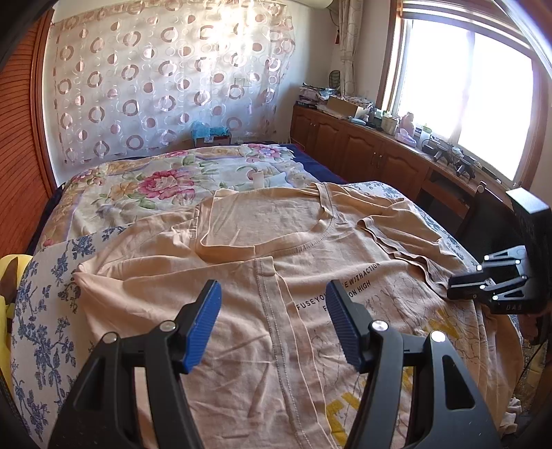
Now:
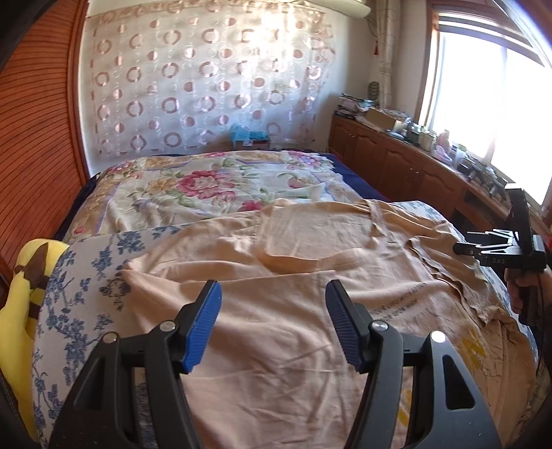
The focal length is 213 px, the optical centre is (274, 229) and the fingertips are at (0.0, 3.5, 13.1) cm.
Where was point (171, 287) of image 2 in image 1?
[115, 285]
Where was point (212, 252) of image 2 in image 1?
[153, 248]
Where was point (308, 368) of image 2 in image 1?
[244, 359]
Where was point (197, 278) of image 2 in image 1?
[138, 274]
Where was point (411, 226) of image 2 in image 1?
[365, 206]
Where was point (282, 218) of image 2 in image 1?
[223, 208]
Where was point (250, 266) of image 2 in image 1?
[185, 258]
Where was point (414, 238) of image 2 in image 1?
[367, 218]
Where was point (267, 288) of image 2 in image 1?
[201, 279]
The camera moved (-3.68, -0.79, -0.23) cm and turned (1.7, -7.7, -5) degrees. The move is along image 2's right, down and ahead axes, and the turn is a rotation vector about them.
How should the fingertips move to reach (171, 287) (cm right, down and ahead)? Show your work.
Same point in image 1: (115, 285)
Lens distortion: too large to triangulate
Depth by eye ~ 16.7 cm
Right of the camera ~ -9.1 cm
Down from the camera ~ 5.0 cm
Offset = (right, down, depth) - fingertips = (-9.1, 5.0, 16.7) - (0.0, 3.5, 13.1) = (-9.1, 1.5, 3.6) cm
Would closing now pinch that exact spot? no
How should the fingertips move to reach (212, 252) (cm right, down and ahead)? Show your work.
Same point in image 1: (153, 248)
Lens distortion: too large to triangulate
Depth by eye ~ 20.7 cm
Right of the camera ~ -6.2 cm
Down from the camera ~ 2.3 cm
Offset = (right, down, depth) - fingertips = (-6.2, 2.3, 20.7) - (0.0, 3.5, 13.1) = (-6.2, -1.2, 7.6) cm
Would closing now pinch that exact spot? no
